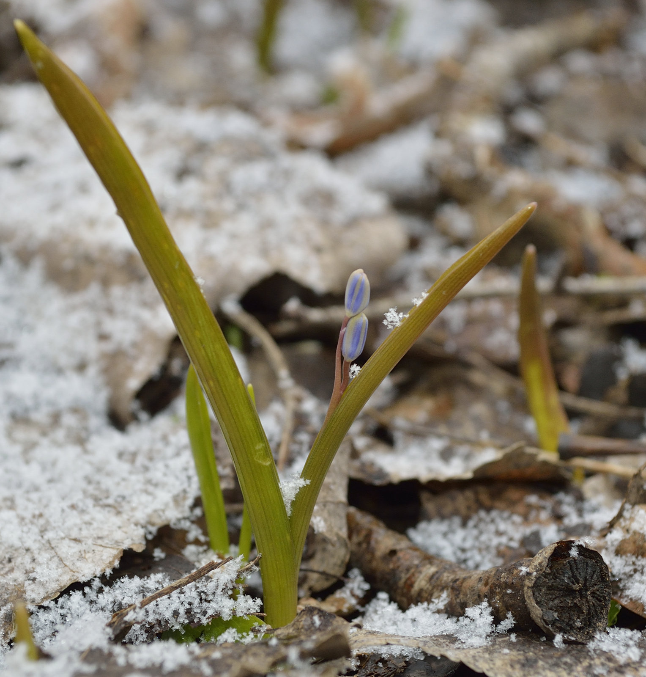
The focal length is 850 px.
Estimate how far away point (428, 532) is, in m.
0.172
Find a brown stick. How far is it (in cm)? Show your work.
Location: (504, 587)
Edge pixels: (351, 554), (609, 605)
Size in the image = √((609 - 351)² + (605 - 554)²) = 263 px
Actual size ≈ 4.3 cm
Depth = focal length · actual size / size in the image = 850 · 4.3 / 263 = 13.9 cm
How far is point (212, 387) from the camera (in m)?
0.130
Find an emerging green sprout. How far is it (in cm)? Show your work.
Location: (214, 343)
Edge pixels: (20, 21), (294, 613)
Size in the image = √((294 - 20)² + (613 - 21)²) = 652 px
Actual size ≈ 9.9 cm
Depth = focal length · actual size / size in the image = 850 · 9.9 / 652 = 12.9 cm
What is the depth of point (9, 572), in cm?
14.1
